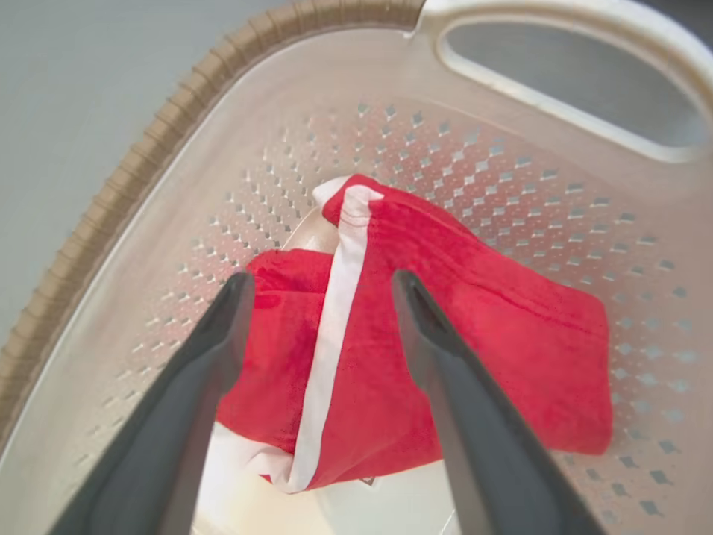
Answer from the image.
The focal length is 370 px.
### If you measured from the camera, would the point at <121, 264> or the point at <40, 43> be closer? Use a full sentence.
Between the point at <121, 264> and the point at <40, 43>, the one closer to the camera is the point at <121, 264>.

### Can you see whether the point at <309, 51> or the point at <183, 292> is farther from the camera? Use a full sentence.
As for the point at <309, 51> and the point at <183, 292>, the farther away is the point at <183, 292>.

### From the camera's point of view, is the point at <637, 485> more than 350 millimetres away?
No.

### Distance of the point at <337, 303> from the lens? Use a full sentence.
Relative to the camera, the point at <337, 303> sits at a depth of 169 millimetres.

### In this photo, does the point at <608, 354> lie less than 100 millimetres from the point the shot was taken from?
No.

